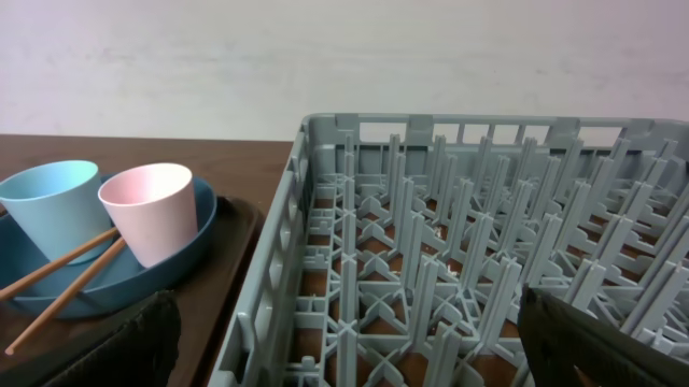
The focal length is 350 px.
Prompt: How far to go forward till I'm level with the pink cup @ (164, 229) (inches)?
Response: 7.3 in from the fingertips.

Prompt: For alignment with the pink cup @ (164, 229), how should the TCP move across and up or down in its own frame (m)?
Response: Move the gripper 0.154 m left and 0.083 m down.

